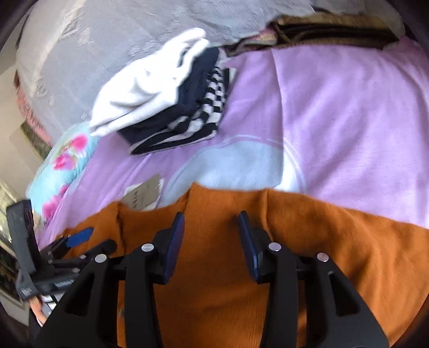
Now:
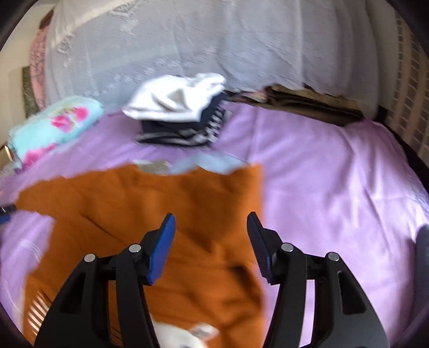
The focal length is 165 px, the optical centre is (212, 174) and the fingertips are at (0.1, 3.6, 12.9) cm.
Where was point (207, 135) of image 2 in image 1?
[206, 116]
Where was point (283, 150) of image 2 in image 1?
[331, 102]
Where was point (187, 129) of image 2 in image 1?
[176, 119]
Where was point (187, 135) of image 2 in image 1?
[176, 127]
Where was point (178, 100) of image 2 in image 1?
[136, 91]
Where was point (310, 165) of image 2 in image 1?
[380, 124]
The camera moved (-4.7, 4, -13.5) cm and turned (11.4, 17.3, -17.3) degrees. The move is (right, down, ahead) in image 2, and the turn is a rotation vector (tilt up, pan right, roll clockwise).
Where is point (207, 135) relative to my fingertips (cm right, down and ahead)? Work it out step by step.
In image 1: (206, 116)
Lens distortion: small
With the camera's turn undone = (206, 116) rotated by (-11.4, -17.3, 17.3) degrees = (169, 142)
Shift in x = 169 − 207 = -38 px
Pixels from centre = 169 − 212 = -43 px
Depth = (focal length × move right − pixels from centre × move ahead) / shift = (165 × (-4.7) − (-43) × (-13.5)) / (-38) = (-775.5 − 580.5) / (-38) = -1356 / (-38) = 35.7 cm
Right of the camera ≈ -1.2 cm
Down from the camera ≈ -8.7 cm
From the fingertips = (right, down, depth) − fingertips = (-1.2, -8.7, 35.7) − (0.1, 3.6, 12.9) = (-1.3, -12.3, 22.8) cm
Is that point where the fingertips would close? no
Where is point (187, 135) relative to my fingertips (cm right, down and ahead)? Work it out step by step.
In image 1: (176, 127)
Lens distortion: small
With the camera's turn undone = (176, 127) rotated by (-11.4, -17.3, 17.3) degrees = (134, 141)
Shift in x = 134 − 187 = -53 px
Pixels from centre = 134 − 212 = -78 px
Depth = (focal length × move right − pixels from centre × move ahead) / shift = (165 × (-4.7) − (-78) × (-13.5)) / (-53) = (-775.5 − 1053) / (-53) = -1828.5 / (-53) = 34.5 cm
Right of the camera ≈ -5.5 cm
Down from the camera ≈ -8.5 cm
From the fingertips = (right, down, depth) − fingertips = (-5.5, -8.5, 34.5) − (0.1, 3.6, 12.9) = (-5.6, -12.1, 21.6) cm
Is that point where the fingertips would close? no
